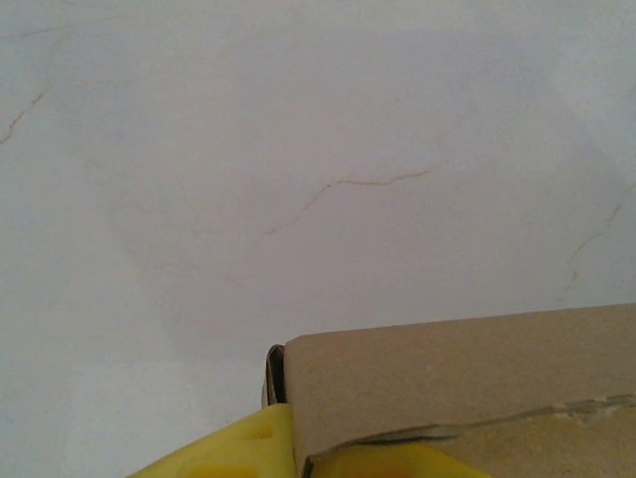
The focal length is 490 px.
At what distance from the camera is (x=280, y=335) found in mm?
266

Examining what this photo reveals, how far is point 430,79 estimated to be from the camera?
369 mm

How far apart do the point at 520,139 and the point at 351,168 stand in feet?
0.403

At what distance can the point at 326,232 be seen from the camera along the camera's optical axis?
0.299 meters

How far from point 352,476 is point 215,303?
8.26 inches

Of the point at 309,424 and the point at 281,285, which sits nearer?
the point at 309,424

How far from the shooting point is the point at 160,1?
1.266 feet

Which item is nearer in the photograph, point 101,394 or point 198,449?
point 198,449

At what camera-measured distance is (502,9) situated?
0.414 m

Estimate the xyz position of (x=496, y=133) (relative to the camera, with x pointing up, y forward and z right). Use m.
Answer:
(0.073, 0.348, 0.124)

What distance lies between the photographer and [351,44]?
14.94 inches

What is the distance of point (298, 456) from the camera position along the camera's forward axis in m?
0.071

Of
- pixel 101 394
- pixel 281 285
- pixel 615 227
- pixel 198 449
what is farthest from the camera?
pixel 615 227

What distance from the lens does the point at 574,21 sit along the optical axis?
0.414m

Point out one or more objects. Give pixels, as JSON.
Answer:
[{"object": "paper box", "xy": [494, 369]}]

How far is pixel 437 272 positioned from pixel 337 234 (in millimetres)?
63

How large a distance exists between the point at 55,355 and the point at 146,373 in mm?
49

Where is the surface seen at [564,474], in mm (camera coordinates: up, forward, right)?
(-87, 182, 91)
